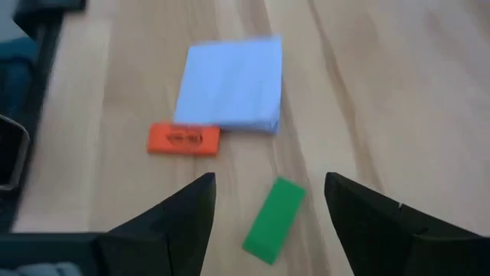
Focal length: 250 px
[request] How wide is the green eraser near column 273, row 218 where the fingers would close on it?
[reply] Maybe 2.0 cm.
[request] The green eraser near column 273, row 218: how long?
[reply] It's about 4.8 cm long.
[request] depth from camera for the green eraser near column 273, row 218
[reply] I'd estimate 14.7 cm.
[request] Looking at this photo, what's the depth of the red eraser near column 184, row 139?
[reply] Somewhere near 16.8 cm.
